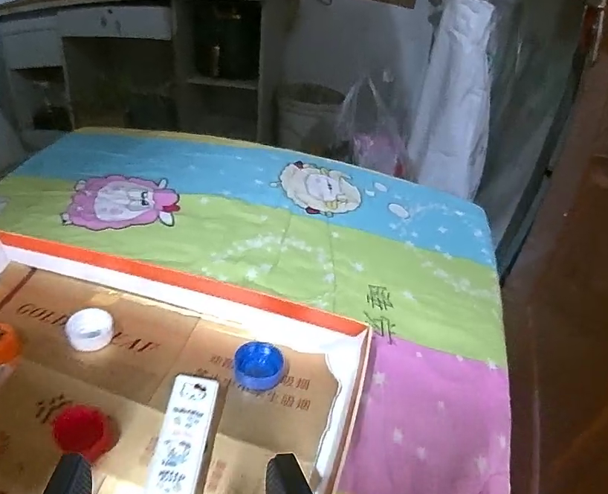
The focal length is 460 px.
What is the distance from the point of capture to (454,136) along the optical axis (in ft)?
4.324

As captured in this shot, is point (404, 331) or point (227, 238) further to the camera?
point (227, 238)

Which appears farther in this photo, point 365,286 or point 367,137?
point 367,137

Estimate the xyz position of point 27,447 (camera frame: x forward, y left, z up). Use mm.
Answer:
(201, 150, -108)

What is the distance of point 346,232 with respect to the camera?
0.426 m

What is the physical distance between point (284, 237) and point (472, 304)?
6.79 inches

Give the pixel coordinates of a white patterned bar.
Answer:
(183, 444)

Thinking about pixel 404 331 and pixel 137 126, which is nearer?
pixel 404 331

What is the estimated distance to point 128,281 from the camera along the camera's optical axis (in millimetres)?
309

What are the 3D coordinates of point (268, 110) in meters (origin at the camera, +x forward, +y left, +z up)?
(1.750, 0.114, 0.535)

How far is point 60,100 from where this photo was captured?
1.813m

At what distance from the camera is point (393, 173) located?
1.434 meters

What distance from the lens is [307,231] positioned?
41.5cm

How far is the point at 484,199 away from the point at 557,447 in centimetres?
104.4

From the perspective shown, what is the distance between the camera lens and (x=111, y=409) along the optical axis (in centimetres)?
23.2

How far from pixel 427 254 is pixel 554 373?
19.01 inches

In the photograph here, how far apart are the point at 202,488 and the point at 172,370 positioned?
81 millimetres

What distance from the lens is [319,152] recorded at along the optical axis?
174.0 centimetres
